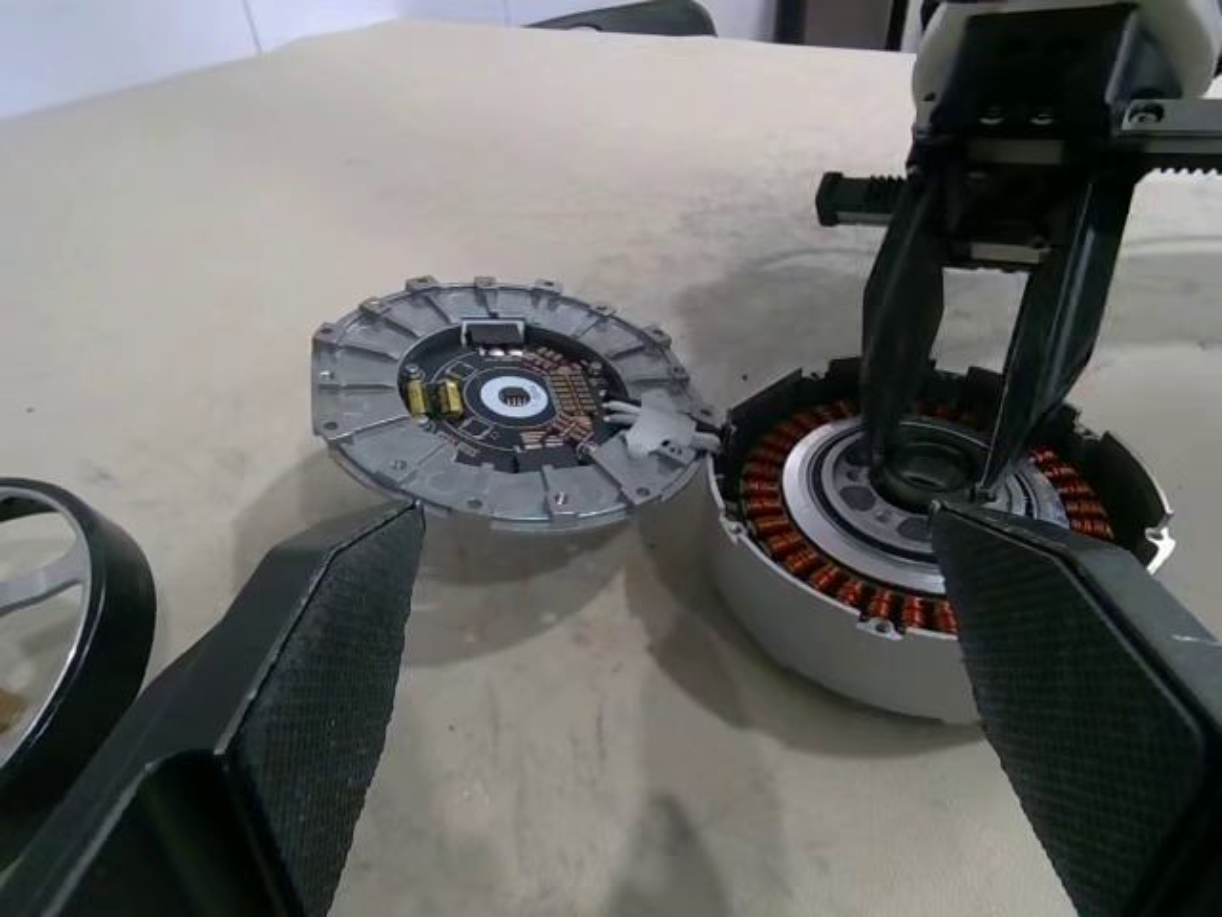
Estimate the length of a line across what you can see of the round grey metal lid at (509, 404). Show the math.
Physical span ~ 8.8 cm
Endpoints: (314, 391), (712, 418)
Span in pixels = sqrt((712 - 314)**2 + (418 - 391)**2) = 399 px
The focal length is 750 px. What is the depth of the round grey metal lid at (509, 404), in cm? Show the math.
Depth = focal length * physical span / span in pixels = 750 * 8.8 / 399 = 16.5 cm
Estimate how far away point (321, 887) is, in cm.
6.9
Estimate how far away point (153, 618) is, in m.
0.155
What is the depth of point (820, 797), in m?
0.137
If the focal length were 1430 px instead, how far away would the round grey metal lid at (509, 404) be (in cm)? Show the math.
Depth = focal length * physical span / span in pixels = 1430 * 8.8 / 399 = 31.5 cm
